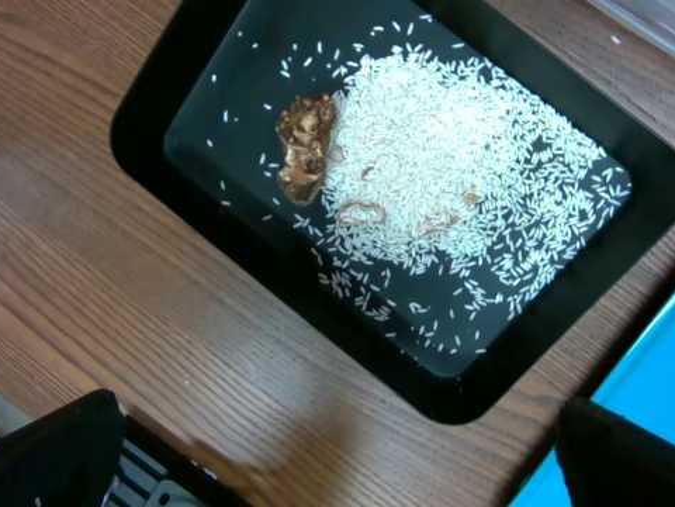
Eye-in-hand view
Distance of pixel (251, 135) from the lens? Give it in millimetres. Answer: roughly 287mm
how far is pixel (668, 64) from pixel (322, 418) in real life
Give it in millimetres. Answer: roughly 296mm
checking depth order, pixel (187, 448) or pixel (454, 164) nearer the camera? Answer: pixel (454, 164)
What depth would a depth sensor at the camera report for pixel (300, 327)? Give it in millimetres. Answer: roughly 308mm
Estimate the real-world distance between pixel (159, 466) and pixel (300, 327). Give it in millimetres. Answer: roughly 148mm
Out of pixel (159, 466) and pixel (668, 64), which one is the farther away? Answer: pixel (159, 466)
